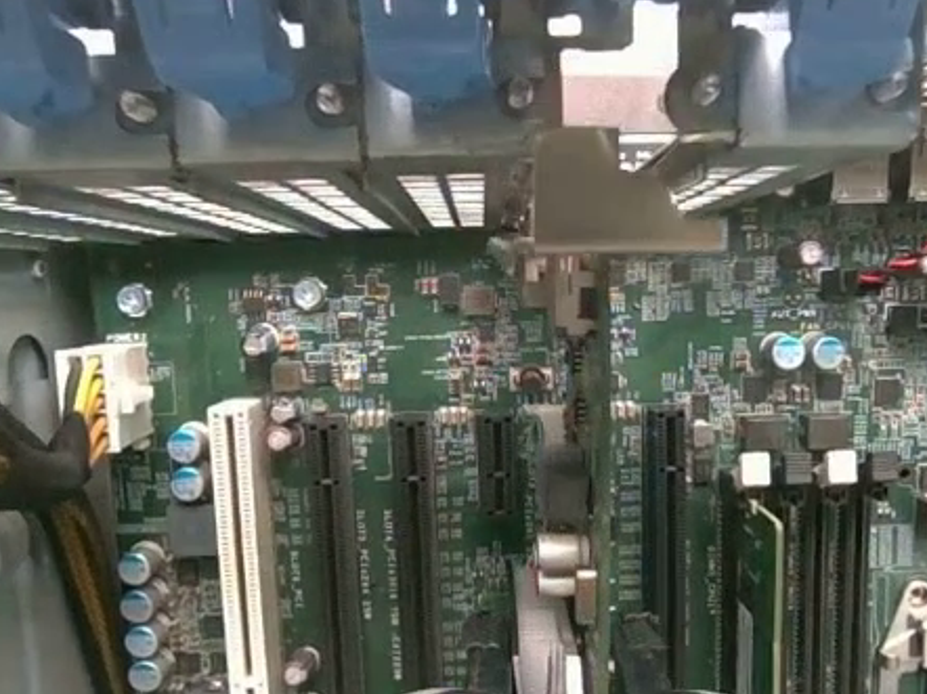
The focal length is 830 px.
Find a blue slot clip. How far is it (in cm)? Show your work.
Position in the image: (424, 32)
Opposite edges: (366, 38), (486, 28)
Apparent span = √((486 − 366)² + (38 − 28)²) = 120 px
Real span ≈ 1.1 cm
Depth = focal length × real span ÷ apparent span = 830 × 1.1 ÷ 120 = 7.6 cm
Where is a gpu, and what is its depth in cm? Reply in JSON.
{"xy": [558, 609], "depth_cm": 15.0}
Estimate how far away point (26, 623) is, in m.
0.176
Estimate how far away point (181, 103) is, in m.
0.087
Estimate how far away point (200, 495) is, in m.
0.195
